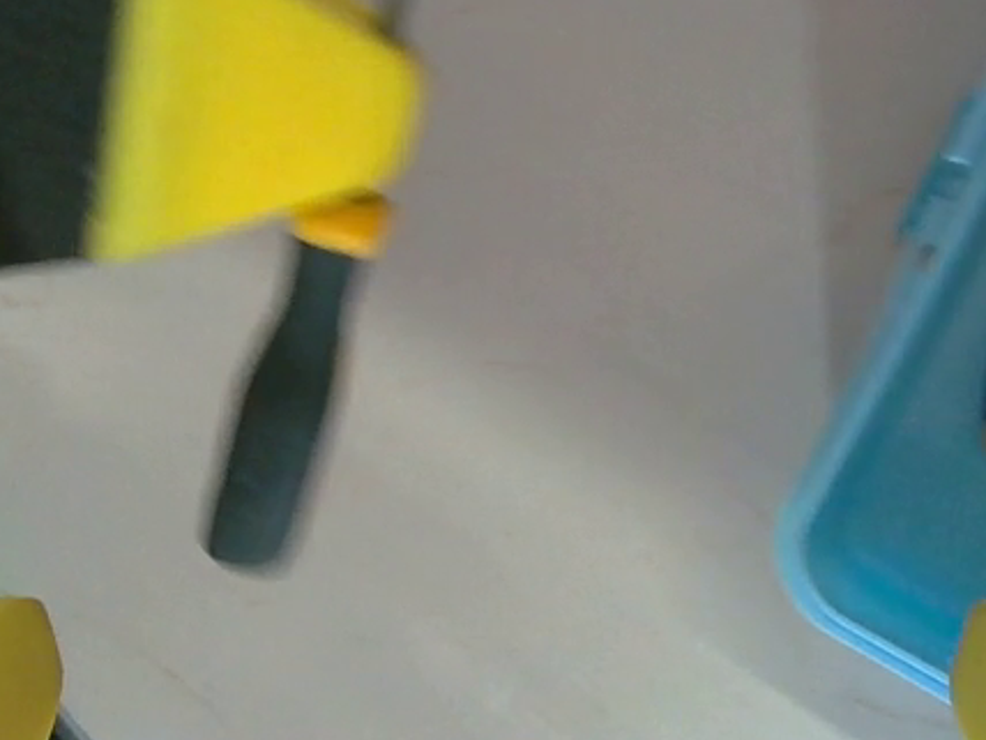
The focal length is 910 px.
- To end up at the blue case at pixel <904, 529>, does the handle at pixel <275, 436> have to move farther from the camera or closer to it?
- Farther
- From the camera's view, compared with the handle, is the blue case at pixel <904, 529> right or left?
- Right
